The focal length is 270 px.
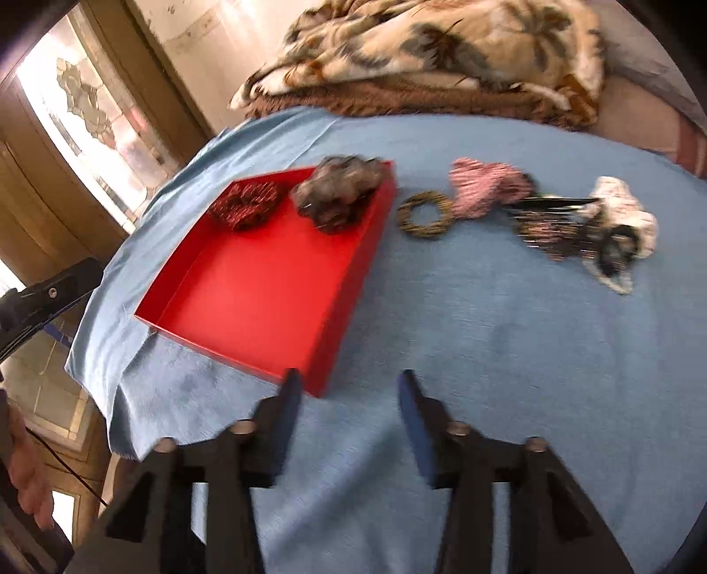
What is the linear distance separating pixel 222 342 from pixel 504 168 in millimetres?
297

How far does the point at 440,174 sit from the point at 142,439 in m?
0.431

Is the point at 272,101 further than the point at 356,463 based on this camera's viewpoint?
Yes

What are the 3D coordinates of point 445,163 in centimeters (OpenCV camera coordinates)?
(11.7, -17.1, 28.1)

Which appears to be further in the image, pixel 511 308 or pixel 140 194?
pixel 140 194

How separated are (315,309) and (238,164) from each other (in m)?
0.442

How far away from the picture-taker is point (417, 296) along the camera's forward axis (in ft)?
0.641

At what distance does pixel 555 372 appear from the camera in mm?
133

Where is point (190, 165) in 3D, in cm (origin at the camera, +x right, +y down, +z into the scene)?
(-40.4, -35.8, 53.9)

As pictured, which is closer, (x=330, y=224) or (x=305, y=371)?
(x=305, y=371)

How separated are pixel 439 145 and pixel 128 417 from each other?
513 millimetres

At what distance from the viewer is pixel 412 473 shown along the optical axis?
5.06 inches

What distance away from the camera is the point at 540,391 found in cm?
13.1

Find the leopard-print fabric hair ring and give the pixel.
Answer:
(425,215)

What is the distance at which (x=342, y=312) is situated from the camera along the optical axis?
0.614 feet

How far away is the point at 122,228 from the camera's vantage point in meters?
0.715

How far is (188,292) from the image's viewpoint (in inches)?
10.83

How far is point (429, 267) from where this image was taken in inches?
8.13
